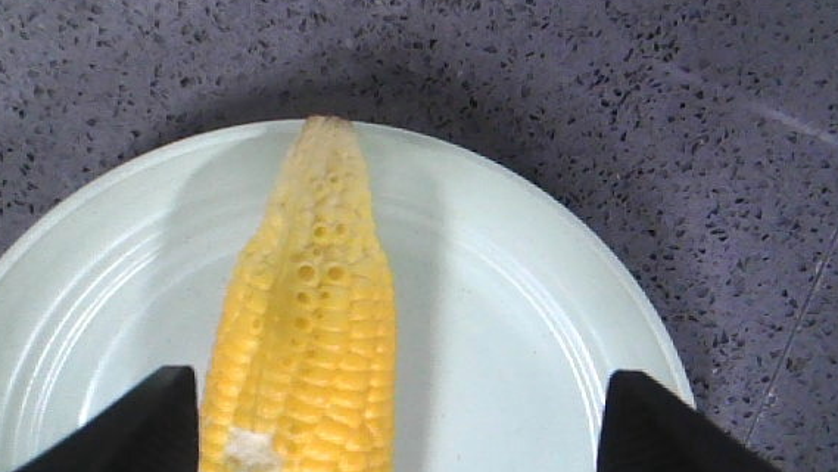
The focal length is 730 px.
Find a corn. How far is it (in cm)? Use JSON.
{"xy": [311, 353], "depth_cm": 14.6}
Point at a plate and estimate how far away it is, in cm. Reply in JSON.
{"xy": [525, 353], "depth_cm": 19.0}
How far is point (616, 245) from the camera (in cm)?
20.4
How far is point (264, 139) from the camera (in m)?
0.173
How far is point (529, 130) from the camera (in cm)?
19.6
